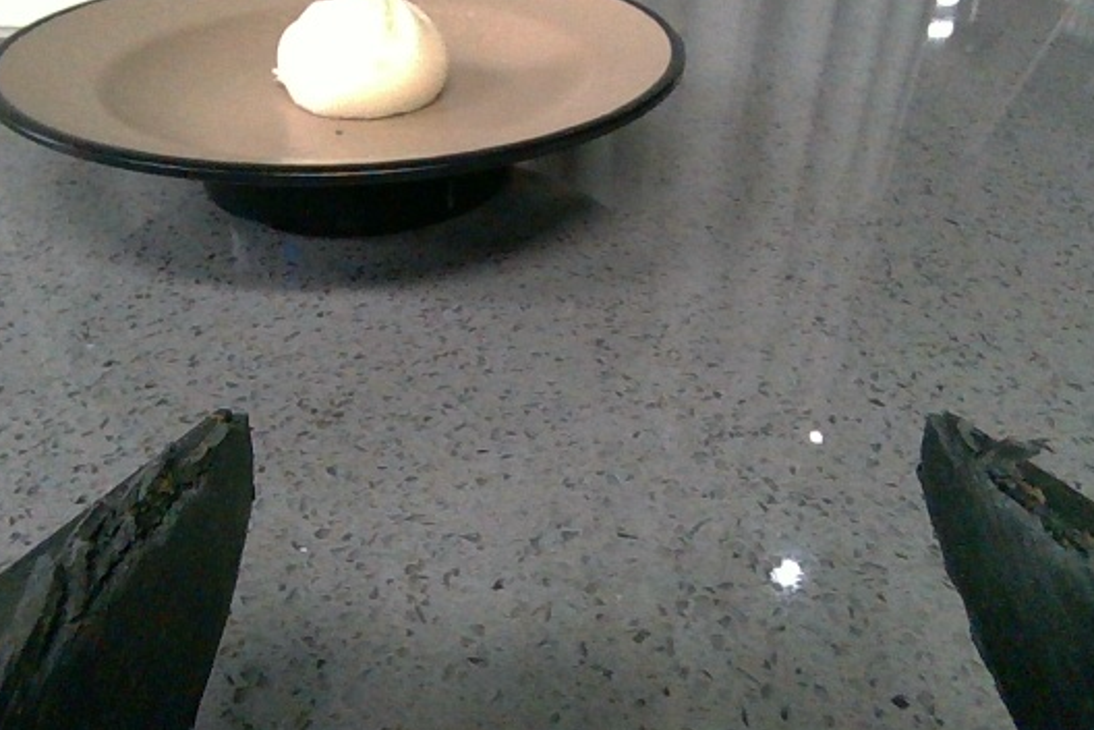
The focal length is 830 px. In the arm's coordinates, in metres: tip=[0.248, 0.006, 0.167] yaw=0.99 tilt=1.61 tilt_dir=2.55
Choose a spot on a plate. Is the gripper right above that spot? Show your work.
Plate: pixel (523, 59)
Spot straight below the gripper: (563, 721)
Offset right in the image ≈ 0.000 m
Offset up in the image ≈ 0.243 m
Image right, in the arm's axes = (cos(yaw), sin(yaw)) = (cos(0.99), sin(0.99)) = (0.549, 0.836)
Image up, in the arm's axes = (-sin(yaw), cos(yaw)) = (-0.836, 0.549)
Move = offset right × image right + offset up × image up = 0.000 × (0.549, 0.836) + 0.243 × (-0.836, 0.549) = (-0.203, 0.133) m
Goal = tip + move = (0.248, 0.006) + (-0.203, 0.133) = (0.045, 0.139) m
Distance to move = √((-0.203)² + 0.133²) = 0.243 m
Lined up (within 0.02 m)? 0.243 ≥ 0.02, so no
